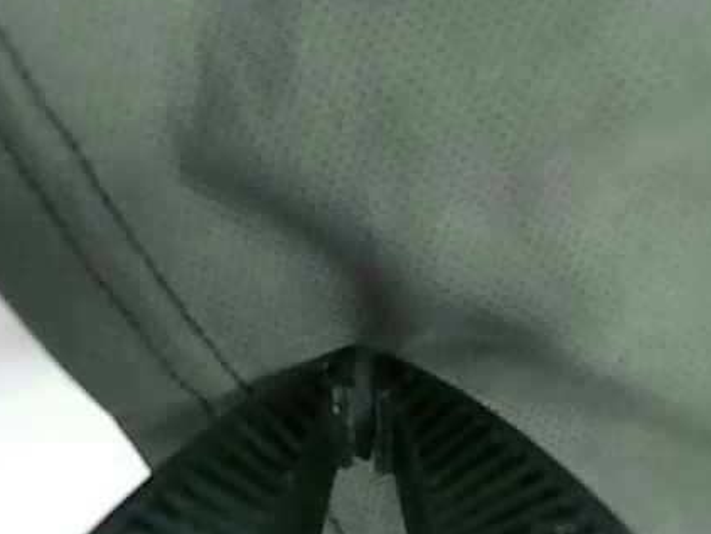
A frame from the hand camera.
Operator: hey which is further back, pixel column 570, row 381 or the dark shirt at column 511, row 135
Robot: Pixel column 570, row 381.
Operator: hey which is further back, pixel column 689, row 427 or pixel column 381, row 144
Robot: Pixel column 689, row 427.
Operator: Using depth, how far is pixel column 570, row 381 from the dark shirt at column 511, row 135?
Robot: 4.7 cm.
Operator: Depth of pixel column 572, row 260 from the viewer?
Robot: 11.6 cm.
Operator: In this picture, how far from the camera is pixel column 327, row 241?
Robot: 11.6 cm.
Operator: Please tell me the depth of pixel column 203, row 169 as seen from the camera.
Robot: 11.3 cm.
Operator: Give me the range from the camera to pixel column 504, row 293.
Robot: 11.8 cm.
